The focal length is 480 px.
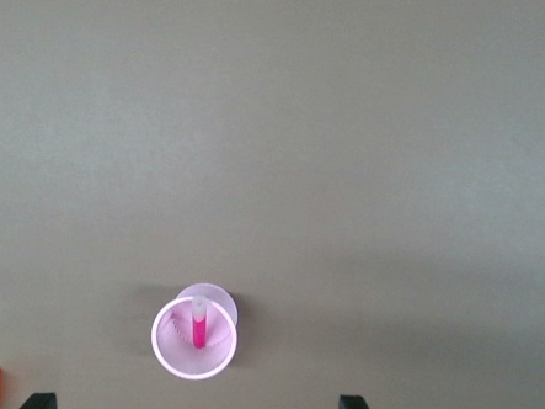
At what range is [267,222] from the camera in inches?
23.02

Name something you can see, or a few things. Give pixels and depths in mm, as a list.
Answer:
- pink marker (199,323): 520 mm

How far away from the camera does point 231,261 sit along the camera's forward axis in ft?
1.917

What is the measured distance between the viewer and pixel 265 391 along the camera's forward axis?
23.09 inches

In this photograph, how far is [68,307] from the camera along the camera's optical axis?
57.9 cm

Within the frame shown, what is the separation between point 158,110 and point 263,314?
28.2 cm

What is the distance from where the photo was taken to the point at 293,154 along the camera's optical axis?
58.4 centimetres

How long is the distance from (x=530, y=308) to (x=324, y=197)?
0.933 feet

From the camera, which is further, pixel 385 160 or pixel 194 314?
pixel 385 160

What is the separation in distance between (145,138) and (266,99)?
0.153m

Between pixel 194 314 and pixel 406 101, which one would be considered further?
pixel 406 101

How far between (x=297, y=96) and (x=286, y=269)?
0.207 metres

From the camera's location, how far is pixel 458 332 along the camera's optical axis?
0.593 metres

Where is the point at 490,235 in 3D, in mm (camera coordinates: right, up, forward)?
(259, -39, 592)

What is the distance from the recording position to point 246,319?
1.920 ft

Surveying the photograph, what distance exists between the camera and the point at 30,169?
1.889ft

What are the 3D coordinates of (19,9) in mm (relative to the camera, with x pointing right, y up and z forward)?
(-309, 238, 572)
